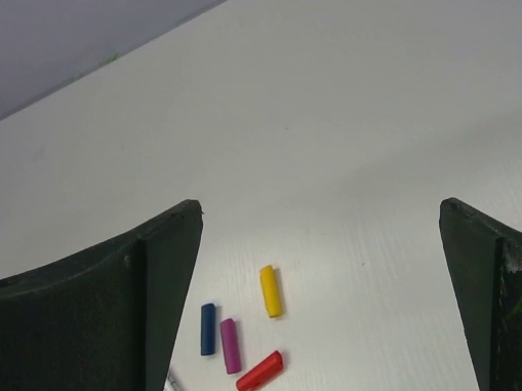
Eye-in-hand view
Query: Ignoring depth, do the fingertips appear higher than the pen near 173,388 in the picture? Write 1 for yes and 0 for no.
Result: 1.
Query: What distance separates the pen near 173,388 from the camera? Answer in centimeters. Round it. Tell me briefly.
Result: About 34 cm.
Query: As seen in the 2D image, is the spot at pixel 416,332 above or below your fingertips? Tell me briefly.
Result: The spot at pixel 416,332 appears below the fingertips in the 2D image.
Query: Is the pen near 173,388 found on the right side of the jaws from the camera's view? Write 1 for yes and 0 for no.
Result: 0
